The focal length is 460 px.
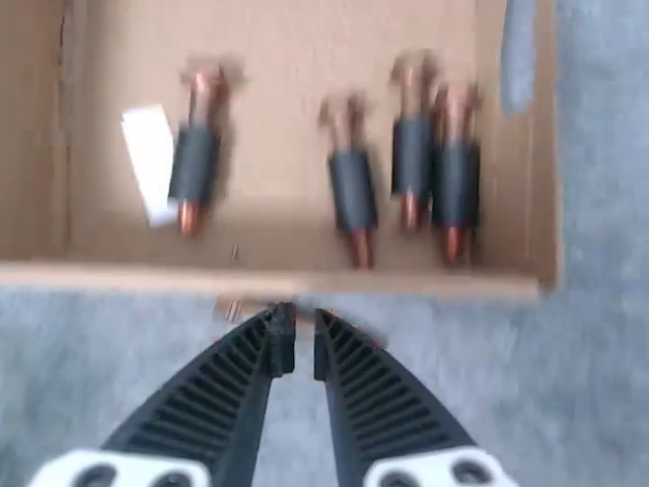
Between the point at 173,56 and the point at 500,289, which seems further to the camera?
the point at 173,56

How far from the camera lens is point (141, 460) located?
7.4 cm

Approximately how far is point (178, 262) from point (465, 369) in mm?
138

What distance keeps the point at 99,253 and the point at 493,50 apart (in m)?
0.196

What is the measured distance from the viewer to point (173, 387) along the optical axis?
0.094 meters

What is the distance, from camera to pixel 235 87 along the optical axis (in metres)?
0.208

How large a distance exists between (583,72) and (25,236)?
9.86 inches

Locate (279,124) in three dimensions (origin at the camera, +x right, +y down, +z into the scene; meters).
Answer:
(-0.025, -0.054, 0.208)

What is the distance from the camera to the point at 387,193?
207mm

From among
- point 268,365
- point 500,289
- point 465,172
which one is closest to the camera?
point 268,365

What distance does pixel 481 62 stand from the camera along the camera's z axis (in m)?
0.209

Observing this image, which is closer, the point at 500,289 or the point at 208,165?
the point at 500,289

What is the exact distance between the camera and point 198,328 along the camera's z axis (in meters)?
0.207

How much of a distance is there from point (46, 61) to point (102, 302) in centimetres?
10.4

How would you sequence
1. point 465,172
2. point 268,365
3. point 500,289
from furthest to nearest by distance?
point 465,172 > point 500,289 > point 268,365

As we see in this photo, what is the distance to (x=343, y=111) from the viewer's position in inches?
7.78

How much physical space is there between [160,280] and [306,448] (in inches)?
4.47

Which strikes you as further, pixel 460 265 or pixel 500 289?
pixel 460 265

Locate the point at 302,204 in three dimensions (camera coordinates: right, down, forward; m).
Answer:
(-0.014, -0.018, 0.207)

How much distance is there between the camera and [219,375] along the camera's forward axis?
0.328 feet

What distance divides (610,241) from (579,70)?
0.263ft

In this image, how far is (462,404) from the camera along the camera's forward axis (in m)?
0.208

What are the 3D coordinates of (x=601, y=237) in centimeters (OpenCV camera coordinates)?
(12.2, -0.3, 20.9)
